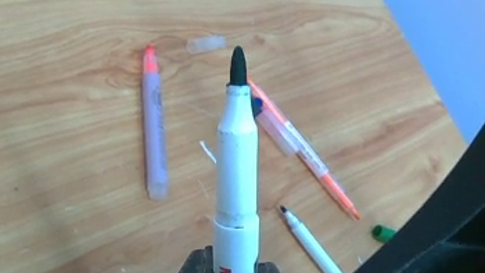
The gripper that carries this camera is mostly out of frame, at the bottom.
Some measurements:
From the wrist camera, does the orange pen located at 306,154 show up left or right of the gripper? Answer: Right, as far as I can tell.
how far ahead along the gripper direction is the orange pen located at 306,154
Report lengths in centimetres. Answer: The orange pen located at 306,154 is 20.3 cm ahead.
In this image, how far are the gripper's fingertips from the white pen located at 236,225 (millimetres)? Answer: roughly 38 mm
